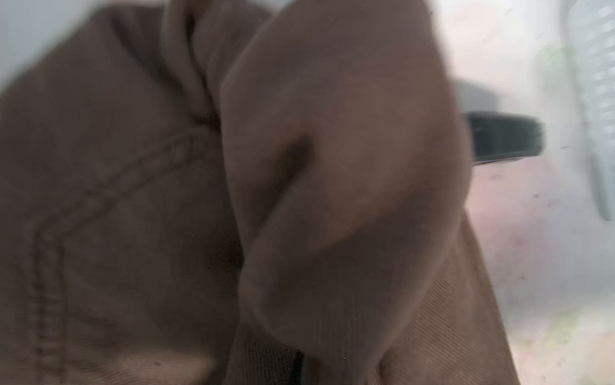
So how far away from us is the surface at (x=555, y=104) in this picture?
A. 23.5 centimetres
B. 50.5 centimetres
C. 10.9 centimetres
A
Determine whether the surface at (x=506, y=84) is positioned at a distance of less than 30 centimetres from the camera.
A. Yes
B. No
A
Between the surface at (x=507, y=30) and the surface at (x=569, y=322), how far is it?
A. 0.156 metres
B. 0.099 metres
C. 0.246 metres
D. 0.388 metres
C
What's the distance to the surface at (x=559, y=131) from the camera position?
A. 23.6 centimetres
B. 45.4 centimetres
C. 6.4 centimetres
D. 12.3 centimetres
A
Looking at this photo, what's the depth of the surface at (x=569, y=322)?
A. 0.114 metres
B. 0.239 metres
B
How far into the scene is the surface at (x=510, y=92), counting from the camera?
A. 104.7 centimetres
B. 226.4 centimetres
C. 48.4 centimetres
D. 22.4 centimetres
D
